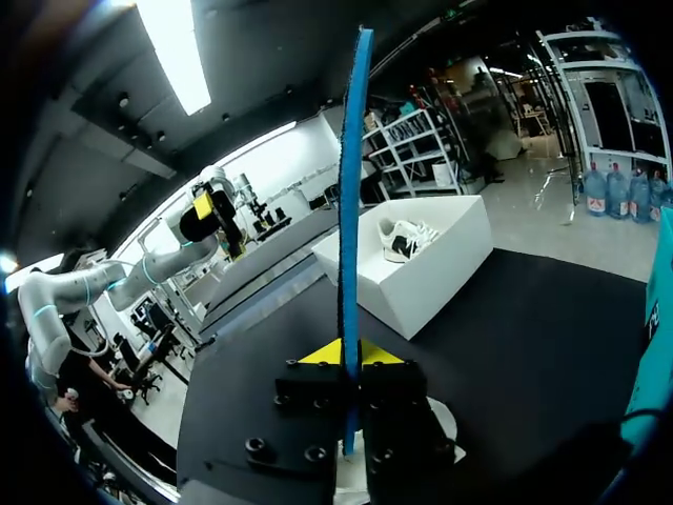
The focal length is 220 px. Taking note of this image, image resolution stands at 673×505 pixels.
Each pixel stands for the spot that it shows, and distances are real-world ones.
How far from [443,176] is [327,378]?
139.32 inches

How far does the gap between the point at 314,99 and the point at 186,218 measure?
5301mm

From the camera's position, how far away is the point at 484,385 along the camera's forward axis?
0.226 meters

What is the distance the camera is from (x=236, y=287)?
130.5cm

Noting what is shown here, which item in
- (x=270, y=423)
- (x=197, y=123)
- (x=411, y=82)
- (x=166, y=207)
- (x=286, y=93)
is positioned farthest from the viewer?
(x=286, y=93)

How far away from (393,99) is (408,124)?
0.490 meters

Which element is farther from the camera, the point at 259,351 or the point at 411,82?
the point at 411,82

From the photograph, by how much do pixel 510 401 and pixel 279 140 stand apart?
16.937 feet

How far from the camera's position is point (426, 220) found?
569mm

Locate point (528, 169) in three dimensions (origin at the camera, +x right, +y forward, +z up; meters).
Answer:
(2.888, 2.543, 1.460)

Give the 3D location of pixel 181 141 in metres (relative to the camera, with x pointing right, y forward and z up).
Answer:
(-3.408, 2.937, 2.341)

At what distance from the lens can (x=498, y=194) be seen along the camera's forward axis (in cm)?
239.4

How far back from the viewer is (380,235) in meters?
0.645

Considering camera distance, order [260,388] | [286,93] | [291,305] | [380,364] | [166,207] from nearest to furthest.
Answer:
[380,364] < [260,388] < [291,305] < [166,207] < [286,93]

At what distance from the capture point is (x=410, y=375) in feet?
0.259

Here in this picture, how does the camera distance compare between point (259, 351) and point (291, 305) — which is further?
point (291, 305)

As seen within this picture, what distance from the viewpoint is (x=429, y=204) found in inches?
21.32

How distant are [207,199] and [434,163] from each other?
3675 mm

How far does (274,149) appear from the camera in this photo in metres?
4.152

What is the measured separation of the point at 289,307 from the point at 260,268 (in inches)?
31.41

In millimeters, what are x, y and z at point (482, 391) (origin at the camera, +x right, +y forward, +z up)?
(175, 220, -179)

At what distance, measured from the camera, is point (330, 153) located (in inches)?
180.83

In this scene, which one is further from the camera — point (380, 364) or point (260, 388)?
point (260, 388)
